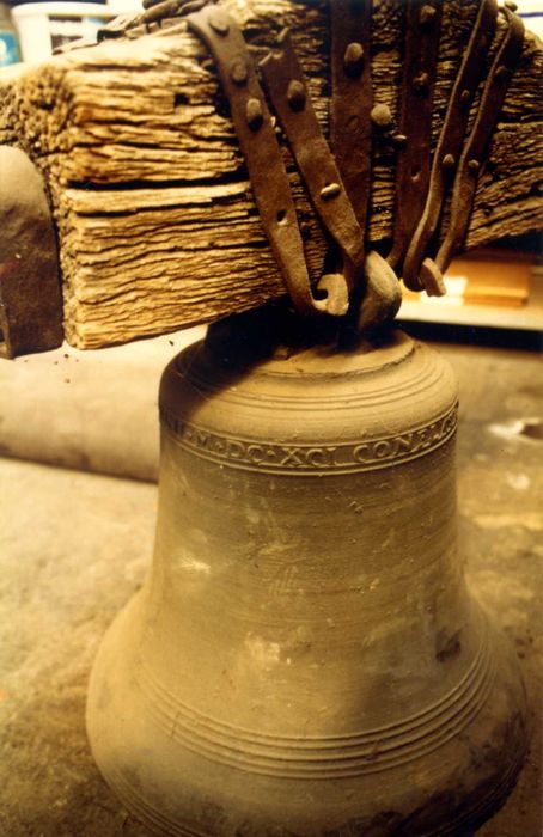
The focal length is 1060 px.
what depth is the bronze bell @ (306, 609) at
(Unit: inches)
38.3 in
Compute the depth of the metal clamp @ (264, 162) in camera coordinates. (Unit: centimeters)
82.8 cm
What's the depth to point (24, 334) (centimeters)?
80.3 cm
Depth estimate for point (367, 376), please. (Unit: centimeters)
96.7 cm
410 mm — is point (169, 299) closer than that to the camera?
No
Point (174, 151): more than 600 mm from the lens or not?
Yes
